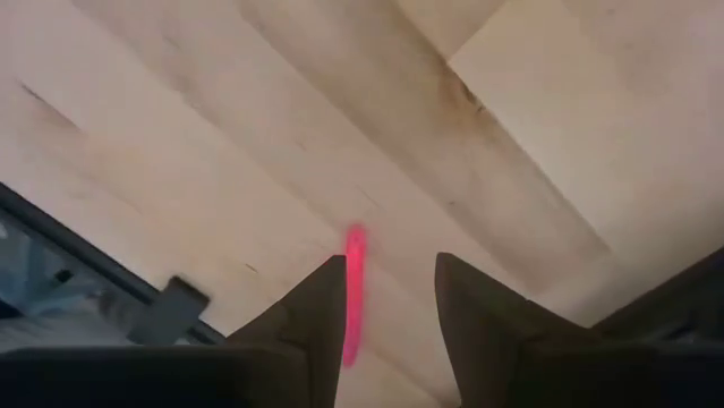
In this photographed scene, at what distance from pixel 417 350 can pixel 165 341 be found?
0.492ft

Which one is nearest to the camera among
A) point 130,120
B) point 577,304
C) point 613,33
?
point 613,33

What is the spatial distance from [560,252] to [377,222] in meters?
0.097

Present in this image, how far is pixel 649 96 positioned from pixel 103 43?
23.9 centimetres

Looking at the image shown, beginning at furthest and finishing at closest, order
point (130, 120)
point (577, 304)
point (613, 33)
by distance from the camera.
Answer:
point (577, 304), point (130, 120), point (613, 33)

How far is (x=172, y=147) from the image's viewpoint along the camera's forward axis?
17.7 cm

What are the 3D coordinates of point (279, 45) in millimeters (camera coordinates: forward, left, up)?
(156, 35, 67)

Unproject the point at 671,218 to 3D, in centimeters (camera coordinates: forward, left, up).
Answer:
(18.1, -15.3, -0.7)

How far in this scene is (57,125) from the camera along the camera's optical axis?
17.4cm

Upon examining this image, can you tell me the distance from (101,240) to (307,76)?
0.147m

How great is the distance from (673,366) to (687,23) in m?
0.172

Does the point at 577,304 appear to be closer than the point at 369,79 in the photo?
No

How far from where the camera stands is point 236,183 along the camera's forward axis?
0.600ft

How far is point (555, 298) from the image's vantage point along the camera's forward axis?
0.204 metres

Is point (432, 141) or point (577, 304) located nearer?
point (432, 141)

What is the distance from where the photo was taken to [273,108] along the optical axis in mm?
167

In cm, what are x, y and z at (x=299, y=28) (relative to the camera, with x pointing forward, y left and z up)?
(15.3, 2.6, 7.3)

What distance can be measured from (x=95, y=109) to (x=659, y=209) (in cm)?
27.6

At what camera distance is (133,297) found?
21.3cm

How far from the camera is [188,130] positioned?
17.3cm

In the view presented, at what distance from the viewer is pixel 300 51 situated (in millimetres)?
157

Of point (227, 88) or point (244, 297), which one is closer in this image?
point (227, 88)

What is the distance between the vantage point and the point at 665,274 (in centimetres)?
19.5
